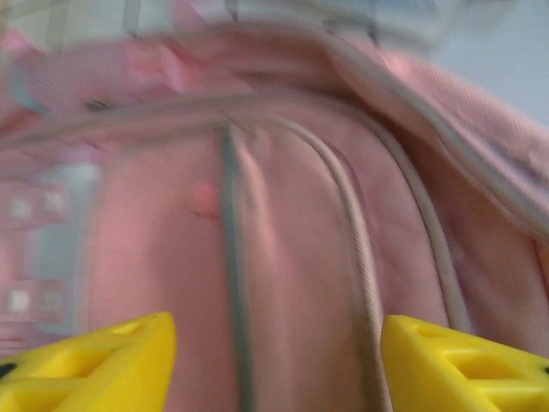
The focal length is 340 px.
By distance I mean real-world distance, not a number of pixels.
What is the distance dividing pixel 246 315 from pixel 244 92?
0.370 ft

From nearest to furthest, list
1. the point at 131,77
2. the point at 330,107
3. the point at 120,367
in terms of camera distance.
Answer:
the point at 120,367, the point at 330,107, the point at 131,77

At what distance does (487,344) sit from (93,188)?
0.20 metres

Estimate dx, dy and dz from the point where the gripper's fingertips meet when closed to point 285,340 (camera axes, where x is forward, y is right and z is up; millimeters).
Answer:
(33, 3, -15)

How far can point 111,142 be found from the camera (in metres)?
0.20

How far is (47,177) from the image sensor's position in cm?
20.5

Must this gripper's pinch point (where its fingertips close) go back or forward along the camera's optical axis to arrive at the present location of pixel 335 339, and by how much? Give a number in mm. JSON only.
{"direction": "forward", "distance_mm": 25}

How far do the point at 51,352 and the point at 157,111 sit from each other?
0.488 feet

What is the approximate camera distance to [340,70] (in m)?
0.14

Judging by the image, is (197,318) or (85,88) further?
(85,88)

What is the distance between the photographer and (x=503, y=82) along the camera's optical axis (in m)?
0.17

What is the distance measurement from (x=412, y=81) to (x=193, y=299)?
0.413ft

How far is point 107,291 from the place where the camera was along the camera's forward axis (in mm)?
166

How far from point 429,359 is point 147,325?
2.48 inches

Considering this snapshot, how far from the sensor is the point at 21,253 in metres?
0.21

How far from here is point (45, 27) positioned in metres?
0.34

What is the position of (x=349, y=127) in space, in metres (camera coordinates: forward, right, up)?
(0.148, 0.034, 0.035)

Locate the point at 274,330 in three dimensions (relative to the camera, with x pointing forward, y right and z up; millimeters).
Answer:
(129, 0, -47)

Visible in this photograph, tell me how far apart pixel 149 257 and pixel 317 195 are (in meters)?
0.09

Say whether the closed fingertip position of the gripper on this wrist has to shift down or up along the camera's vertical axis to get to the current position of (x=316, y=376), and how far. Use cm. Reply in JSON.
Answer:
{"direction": "down", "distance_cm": 2.5}

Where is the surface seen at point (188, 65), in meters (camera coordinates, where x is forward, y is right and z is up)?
(0.199, -0.050, 0.084)

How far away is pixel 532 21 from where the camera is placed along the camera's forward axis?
164 mm

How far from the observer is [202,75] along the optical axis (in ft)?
0.65

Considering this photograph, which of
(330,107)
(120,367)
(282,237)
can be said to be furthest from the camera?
(330,107)

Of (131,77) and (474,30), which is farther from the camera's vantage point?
(131,77)

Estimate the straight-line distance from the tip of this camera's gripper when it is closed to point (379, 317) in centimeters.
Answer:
4.1
